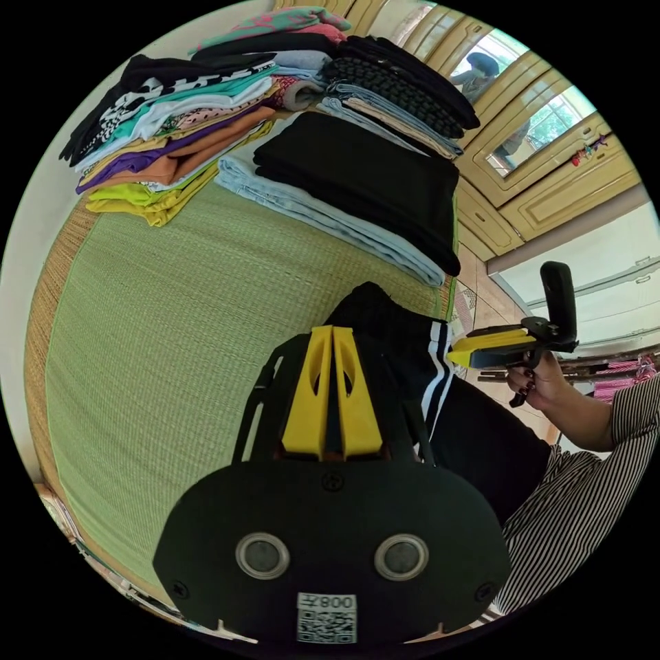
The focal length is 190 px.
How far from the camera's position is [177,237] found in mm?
241

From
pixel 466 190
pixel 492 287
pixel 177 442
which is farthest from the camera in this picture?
pixel 492 287

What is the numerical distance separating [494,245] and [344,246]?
1.538m

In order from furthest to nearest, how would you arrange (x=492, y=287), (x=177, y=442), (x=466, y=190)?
(x=492, y=287)
(x=466, y=190)
(x=177, y=442)

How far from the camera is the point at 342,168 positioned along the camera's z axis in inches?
8.95

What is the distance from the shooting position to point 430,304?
0.323 m

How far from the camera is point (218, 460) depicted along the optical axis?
0.223m

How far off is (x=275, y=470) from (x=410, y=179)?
435 millimetres

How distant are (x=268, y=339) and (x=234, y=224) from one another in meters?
0.204

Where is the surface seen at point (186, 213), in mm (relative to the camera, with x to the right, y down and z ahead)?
(-266, -224, 248)

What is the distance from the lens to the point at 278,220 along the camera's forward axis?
0.281 metres

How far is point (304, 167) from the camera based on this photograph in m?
0.211

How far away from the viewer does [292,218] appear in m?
0.286

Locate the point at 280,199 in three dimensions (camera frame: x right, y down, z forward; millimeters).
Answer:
(-84, -222, 261)

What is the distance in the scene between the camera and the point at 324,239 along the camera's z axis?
293 millimetres

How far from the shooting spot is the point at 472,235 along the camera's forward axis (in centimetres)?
109.3

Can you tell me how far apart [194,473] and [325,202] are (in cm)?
46.9

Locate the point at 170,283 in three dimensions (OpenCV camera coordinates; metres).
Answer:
(-0.256, -0.084, 0.234)

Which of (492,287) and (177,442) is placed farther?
(492,287)

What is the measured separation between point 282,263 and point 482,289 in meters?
1.652

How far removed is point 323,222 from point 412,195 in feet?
0.539
